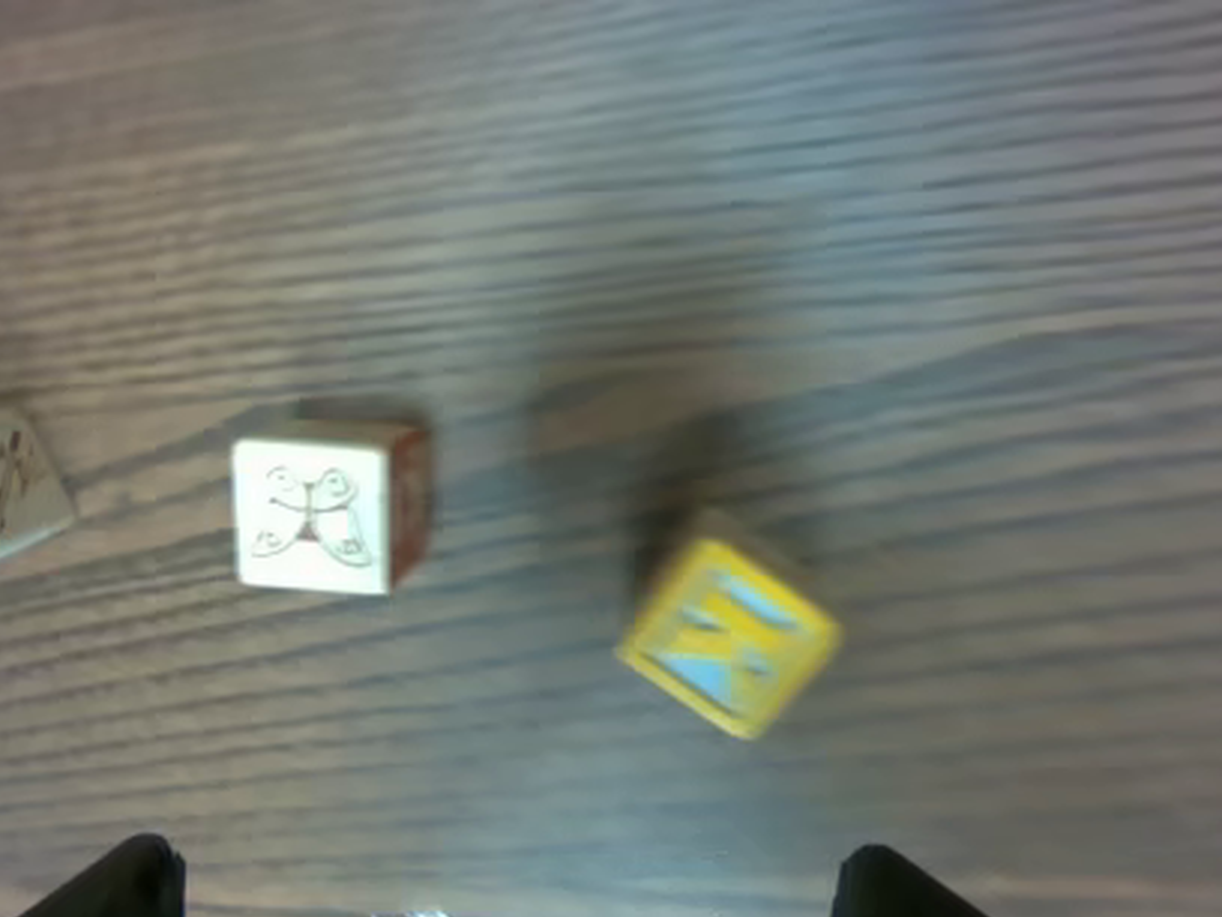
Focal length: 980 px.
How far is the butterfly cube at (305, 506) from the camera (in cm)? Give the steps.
Physical size ~ 4.0 cm
Endpoints: (235, 506), (429, 506)
Size in the image = 429 - 235 = 194 px
Depth = focal length * physical size / size in the image = 980 * 4.0 / 194 = 20.2 cm
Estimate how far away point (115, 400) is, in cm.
22.1
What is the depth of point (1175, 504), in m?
0.19
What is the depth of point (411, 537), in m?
0.20
